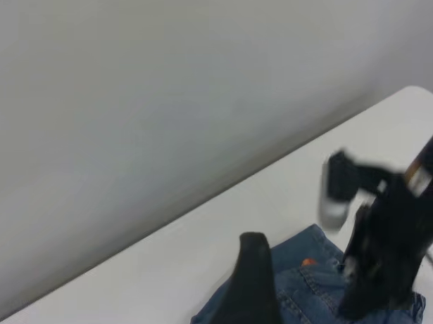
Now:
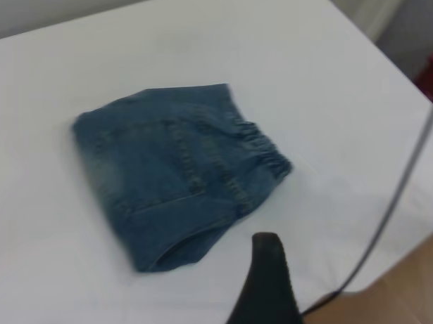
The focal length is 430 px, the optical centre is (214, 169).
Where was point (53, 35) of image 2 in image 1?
[200, 219]
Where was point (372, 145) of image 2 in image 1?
out of view
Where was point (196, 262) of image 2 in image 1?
out of view
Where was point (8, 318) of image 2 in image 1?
out of view
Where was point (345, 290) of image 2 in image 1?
out of view
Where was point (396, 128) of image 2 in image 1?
out of view
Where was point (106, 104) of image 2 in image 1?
hidden
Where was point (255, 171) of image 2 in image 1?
out of view
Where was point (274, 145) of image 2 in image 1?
out of view
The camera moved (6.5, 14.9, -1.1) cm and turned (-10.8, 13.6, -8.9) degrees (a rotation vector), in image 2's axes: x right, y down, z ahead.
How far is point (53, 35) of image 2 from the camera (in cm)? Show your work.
Match in image 1: (200, 219)
Lens distortion: small
With the camera's turn undone = (200, 219) rotated by (10.8, -13.6, 8.9) degrees = (94, 127)
Parallax in y = 127 − 35 = 92 px
Pixels from centre = 127 − 169 = -42 px
Depth = (focal length × move down − pixels from centre × move ahead) / parallax = (430 × 14.9 − (-42) × (-1.1)) / 92 = (6407 − 46.2) / 92 = 6360.8 / 92 = 69.1 cm
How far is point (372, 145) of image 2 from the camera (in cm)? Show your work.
Match in image 1: out of view, so can't triangulate
Depth ≈ 74.5 cm
